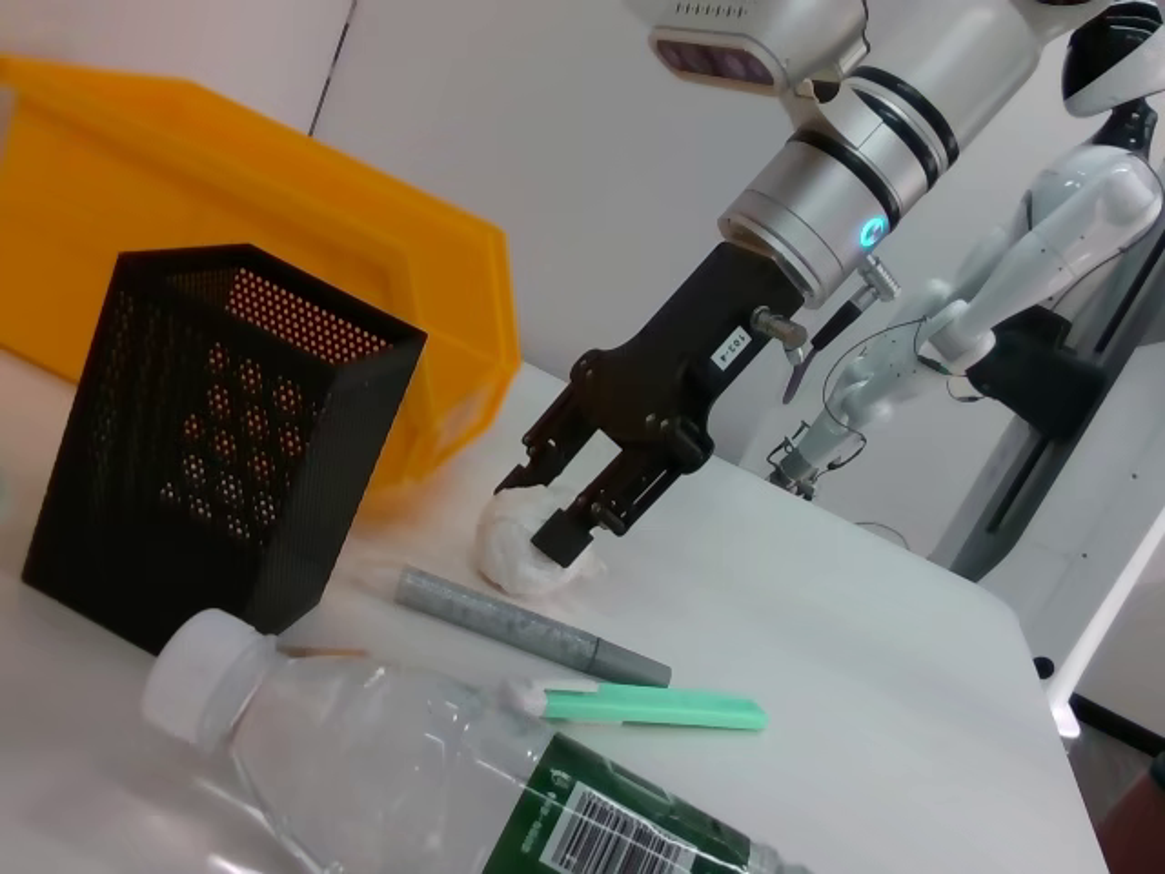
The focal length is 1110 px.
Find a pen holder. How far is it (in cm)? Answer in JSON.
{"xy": [241, 392], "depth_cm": 31.1}
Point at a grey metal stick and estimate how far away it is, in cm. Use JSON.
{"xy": [423, 592], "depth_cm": 41.9}
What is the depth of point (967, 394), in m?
2.258
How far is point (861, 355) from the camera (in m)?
1.996
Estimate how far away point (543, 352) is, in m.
0.853
